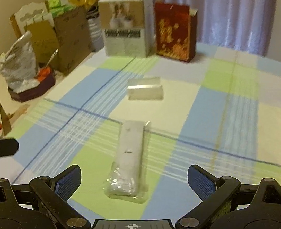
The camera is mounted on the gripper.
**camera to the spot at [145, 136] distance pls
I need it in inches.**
I'd say 13.2 in.

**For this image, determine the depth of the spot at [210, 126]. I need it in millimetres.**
342 mm or so.

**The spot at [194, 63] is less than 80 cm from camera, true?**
yes

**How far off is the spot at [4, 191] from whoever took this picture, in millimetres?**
Roughly 63 mm from the viewpoint.

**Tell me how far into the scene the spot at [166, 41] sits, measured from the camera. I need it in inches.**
20.1 in.

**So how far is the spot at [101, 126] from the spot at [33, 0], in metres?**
Close to 1.728 m.

